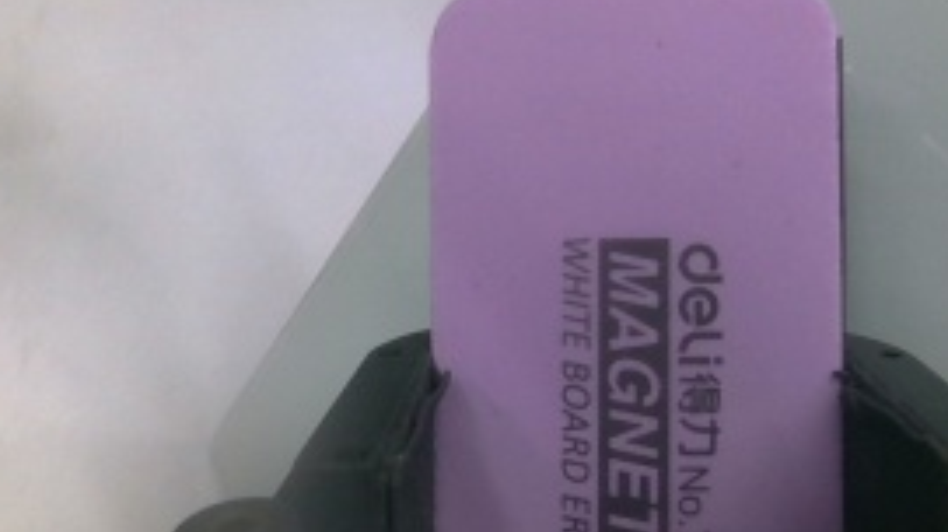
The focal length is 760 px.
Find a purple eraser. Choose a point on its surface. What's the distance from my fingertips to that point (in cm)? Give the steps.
Where the fingertips would meet: at (622, 386), depth: about 11.2 cm
Purple eraser: at (638, 106), depth: about 8.2 cm
Forward = object depth - fingertip depth = 8.2 - 11.2 = -3.0 cm
Right of the fingertips: about -0.1 cm
Down from the fingertips: about -3.2 cm
Straight-line distance = sqrt(forward^2 + right^2 + down^2) = sqrt((-3.0)^2 + (-0.1)^2 + (-3.2)^2) = 4.4 cm
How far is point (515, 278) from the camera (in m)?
0.082
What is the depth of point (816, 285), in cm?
8.0
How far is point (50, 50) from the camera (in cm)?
30.9
